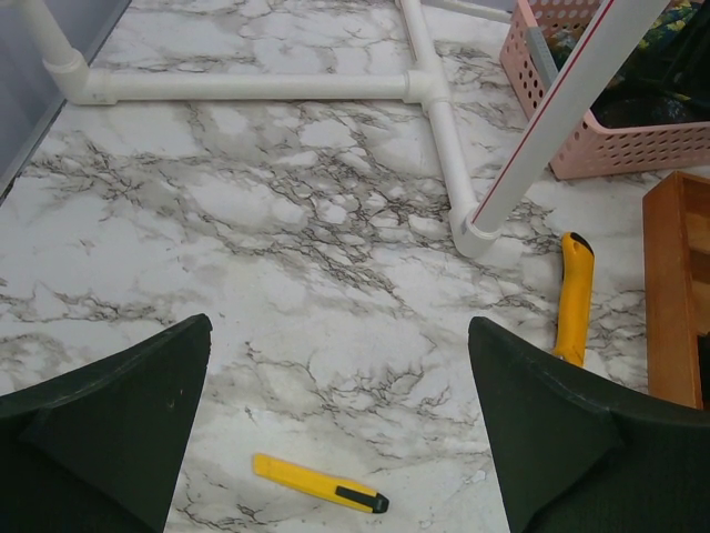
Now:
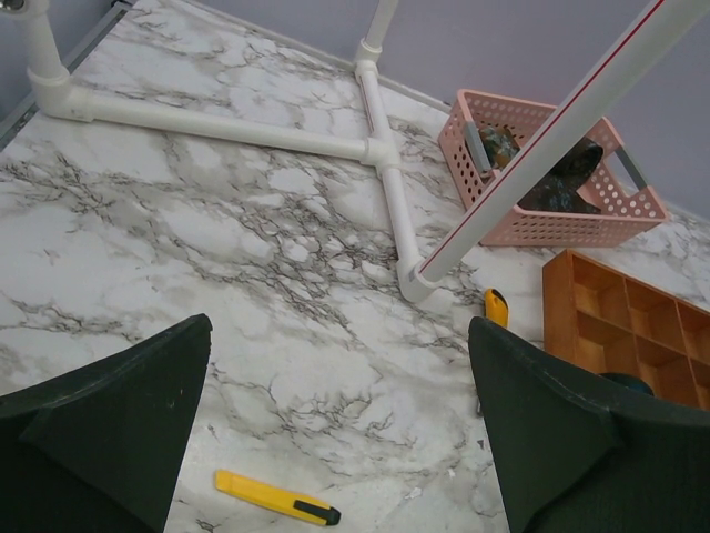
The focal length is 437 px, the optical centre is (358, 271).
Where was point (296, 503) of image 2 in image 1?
[338, 489]
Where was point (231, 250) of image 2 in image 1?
[261, 219]
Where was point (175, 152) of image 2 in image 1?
[200, 122]
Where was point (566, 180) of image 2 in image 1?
[671, 83]
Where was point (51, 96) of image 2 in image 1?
[72, 83]
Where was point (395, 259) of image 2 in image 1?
[448, 208]
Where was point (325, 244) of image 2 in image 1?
[365, 201]
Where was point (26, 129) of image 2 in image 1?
[57, 122]
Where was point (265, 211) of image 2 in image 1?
[297, 172]
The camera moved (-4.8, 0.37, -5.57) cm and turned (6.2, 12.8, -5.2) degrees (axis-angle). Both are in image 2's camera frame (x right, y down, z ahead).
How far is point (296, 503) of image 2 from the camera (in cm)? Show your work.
Same point in image 1: (338, 489)
Lens distortion: small
With the camera's turn undone = (338, 489) rotated by (-6.2, -12.8, 5.2) degrees = (208, 555)
Shift in x = 208 - 296 = -88 px
Pixels from centre = 208 - 358 = -150 px
Depth = (focal length · move right - pixels from centre · move ahead) / shift = (437 · (-4.8) - (-150) · (-5.57)) / (-88) = (-2097.6 - 835.5) / (-88) = -2933.1 / (-88) = 33.3 cm
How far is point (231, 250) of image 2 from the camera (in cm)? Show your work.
Same point in image 1: (261, 219)
Lens distortion: small
With the camera's turn undone = (261, 219) rotated by (-6.2, -12.8, 5.2) degrees = (156, 251)
Shift in x = 156 - 231 = -75 px
Pixels from centre = 156 - 358 = -202 px
Depth = (focal length · move right - pixels from centre · move ahead) / shift = (437 · (-4.8) - (-202) · (-5.57)) / (-75) = (-2097.6 - 1125.14) / (-75) = -3222.74 / (-75) = 43.0 cm
